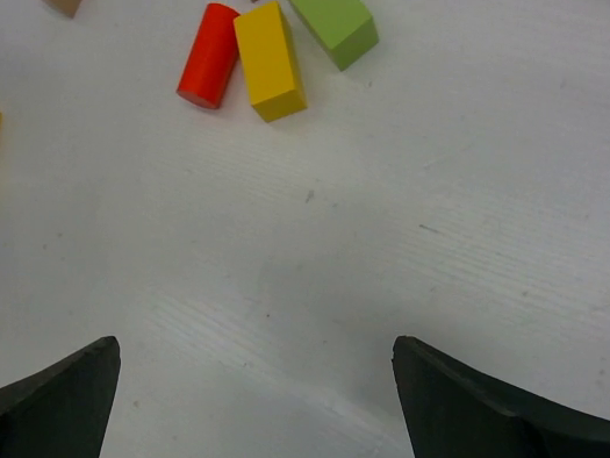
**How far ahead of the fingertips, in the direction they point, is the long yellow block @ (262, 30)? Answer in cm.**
16.1

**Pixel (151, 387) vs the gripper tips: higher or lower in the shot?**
Lower

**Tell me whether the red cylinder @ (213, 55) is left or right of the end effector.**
left

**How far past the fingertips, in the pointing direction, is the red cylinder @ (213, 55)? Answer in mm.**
165

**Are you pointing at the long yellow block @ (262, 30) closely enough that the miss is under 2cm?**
No

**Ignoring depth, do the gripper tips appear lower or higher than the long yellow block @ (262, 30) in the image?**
Lower

